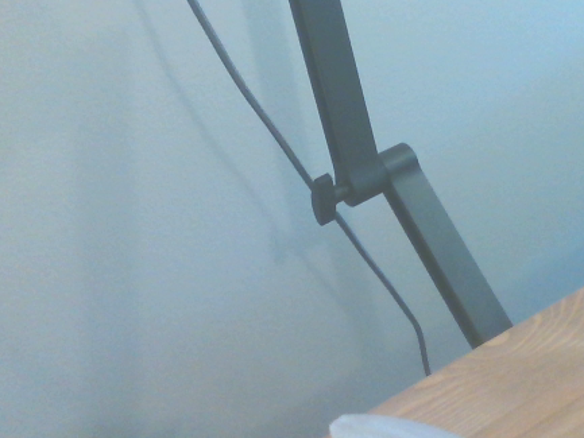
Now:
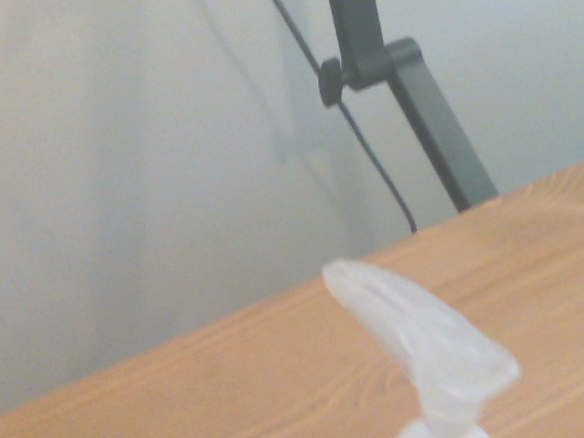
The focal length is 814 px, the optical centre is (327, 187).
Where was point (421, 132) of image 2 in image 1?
[421, 247]
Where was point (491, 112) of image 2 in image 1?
[494, 191]
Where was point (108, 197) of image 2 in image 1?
[100, 312]
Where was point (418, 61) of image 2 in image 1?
[415, 170]
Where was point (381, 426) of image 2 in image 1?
out of view
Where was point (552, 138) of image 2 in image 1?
[559, 210]
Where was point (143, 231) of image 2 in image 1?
[138, 342]
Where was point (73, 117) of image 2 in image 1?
[60, 237]
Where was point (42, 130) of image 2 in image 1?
[28, 252]
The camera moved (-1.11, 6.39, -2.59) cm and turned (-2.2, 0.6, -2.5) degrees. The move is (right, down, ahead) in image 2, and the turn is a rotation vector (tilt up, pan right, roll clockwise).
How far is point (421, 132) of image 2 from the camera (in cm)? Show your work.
Same point in image 1: (421, 247)
Lens distortion: small
With the camera's turn undone = (421, 247) rotated by (2.2, -0.6, 2.5) degrees = (410, 219)
Shift in y = 219 − 132 = 87 px
Pixels from centre = 219 − 187 = 32 px
Depth = (focal length × move down − pixels from centre × move ahead) / shift = (814 × 6.39 − 32 × (-2.59)) / 87 = (5201.46 − (-82.88)) / 87 = 5284.34 / 87 = 60.7 cm
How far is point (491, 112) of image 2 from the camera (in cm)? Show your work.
Same point in image 1: (494, 191)
Lens distortion: small
With the camera's turn undone = (494, 191) rotated by (2.2, -0.6, 2.5) degrees = (486, 167)
Shift in y = 167 − 112 = 55 px
Pixels from centre = 167 − 187 = -20 px
Depth = (focal length × move down − pixels from centre × move ahead) / shift = (814 × 6.39 − (-20) × (-2.59)) / 55 = (5201.46 − 51.8) / 55 = 5149.66 / 55 = 93.6 cm
